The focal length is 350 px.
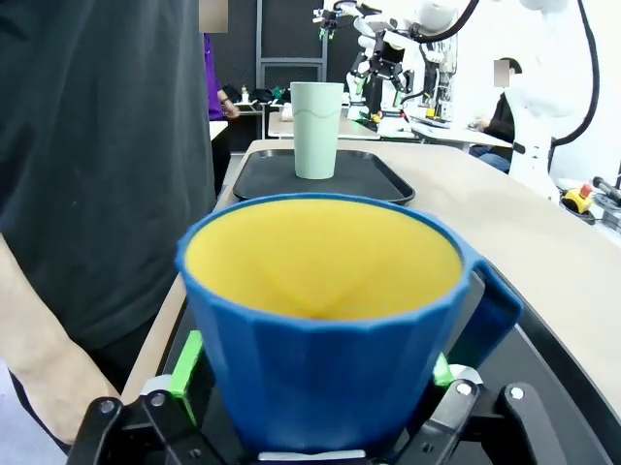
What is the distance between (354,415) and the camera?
0.08m

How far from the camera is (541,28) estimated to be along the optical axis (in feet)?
2.34

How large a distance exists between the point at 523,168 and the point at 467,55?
4173 mm

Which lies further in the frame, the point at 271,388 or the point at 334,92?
the point at 334,92

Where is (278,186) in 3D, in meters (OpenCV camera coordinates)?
(-0.046, -0.077, 0.520)

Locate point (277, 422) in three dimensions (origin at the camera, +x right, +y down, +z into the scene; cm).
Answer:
(-0.8, 4.6, 8.0)

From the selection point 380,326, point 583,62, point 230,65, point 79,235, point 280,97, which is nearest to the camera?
point 380,326

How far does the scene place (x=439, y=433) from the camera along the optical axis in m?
0.07

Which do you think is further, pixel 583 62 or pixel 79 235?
pixel 583 62

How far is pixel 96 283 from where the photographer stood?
0.846ft

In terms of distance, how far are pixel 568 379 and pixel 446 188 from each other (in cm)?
43.7

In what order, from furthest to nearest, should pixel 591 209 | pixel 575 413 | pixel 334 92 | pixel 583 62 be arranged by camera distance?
pixel 591 209 > pixel 583 62 > pixel 334 92 > pixel 575 413

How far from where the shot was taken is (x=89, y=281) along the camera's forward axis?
0.25 m

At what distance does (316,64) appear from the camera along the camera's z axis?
438.7 cm

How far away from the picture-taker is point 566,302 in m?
0.26

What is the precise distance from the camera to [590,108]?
632 millimetres

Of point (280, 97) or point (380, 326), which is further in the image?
point (280, 97)

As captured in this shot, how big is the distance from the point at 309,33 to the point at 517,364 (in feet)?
16.04

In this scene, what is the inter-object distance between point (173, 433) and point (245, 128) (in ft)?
15.01

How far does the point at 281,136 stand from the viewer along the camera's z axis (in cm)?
173.7

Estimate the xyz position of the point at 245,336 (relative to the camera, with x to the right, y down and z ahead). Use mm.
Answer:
(-13, 20, 68)

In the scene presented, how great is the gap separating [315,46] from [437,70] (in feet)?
5.85
